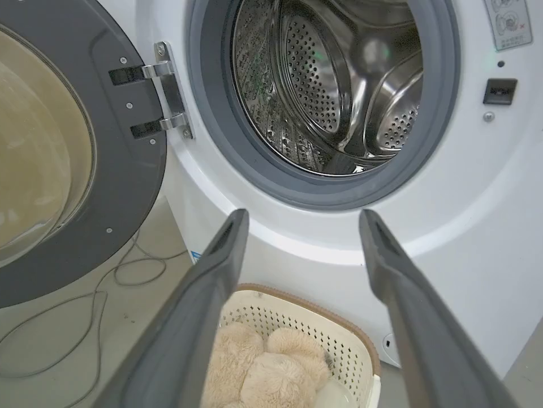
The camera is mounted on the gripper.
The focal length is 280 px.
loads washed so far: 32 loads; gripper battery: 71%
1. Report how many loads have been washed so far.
32 loads
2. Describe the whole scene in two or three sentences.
A white front-loading washing machine stands with its round door swung open to the left, showing an empty-looking metal drum. Below it, between two grey gripper fingers, a cream basket with a tan rim holds a fluffy beige plush item. A thin grey cable lies on the pale floor at the left.
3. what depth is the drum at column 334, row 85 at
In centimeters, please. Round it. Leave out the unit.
66
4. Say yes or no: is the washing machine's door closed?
No, it's open.
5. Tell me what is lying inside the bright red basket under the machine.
The basket is cream, not red; it holds a fluffy beige plush item.
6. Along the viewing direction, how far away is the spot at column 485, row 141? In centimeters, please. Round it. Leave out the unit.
24
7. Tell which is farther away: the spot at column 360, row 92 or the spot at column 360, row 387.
spot at column 360, row 92
